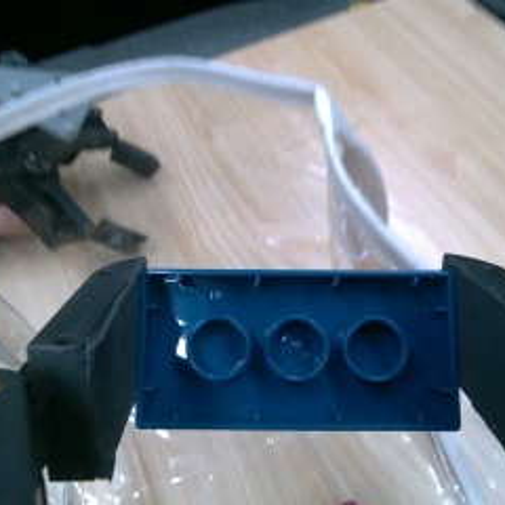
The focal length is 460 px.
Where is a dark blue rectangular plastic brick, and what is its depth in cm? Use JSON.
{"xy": [283, 350], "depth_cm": 9.0}
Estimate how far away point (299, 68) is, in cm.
48.0
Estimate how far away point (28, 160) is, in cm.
31.6
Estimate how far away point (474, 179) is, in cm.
39.5
